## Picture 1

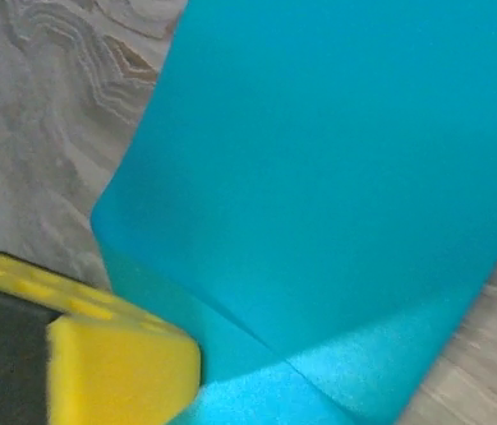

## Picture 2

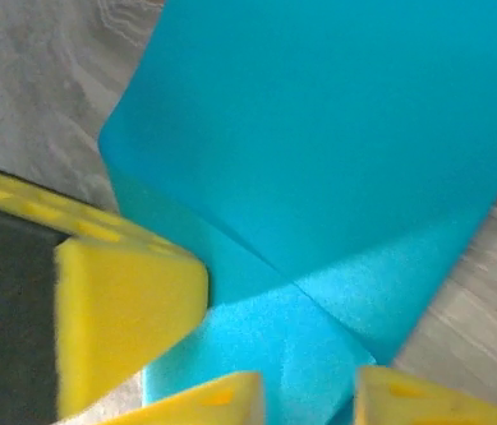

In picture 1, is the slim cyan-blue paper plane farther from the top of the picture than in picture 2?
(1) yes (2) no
1
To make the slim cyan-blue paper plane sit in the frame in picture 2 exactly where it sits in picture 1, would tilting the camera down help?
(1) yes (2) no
2
